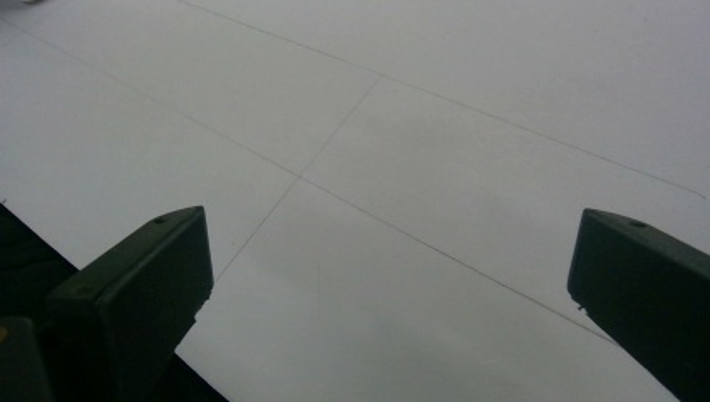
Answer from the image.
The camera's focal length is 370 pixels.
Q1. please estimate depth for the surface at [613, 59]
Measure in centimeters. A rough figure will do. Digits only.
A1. 23

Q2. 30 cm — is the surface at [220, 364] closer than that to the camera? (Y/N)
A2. Y.

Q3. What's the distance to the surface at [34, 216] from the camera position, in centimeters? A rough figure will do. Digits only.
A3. 22

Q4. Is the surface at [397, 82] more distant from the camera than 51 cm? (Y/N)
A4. N.

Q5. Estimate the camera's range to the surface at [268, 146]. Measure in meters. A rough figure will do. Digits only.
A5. 0.23

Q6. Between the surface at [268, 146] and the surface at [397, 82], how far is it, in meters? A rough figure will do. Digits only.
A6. 0.09

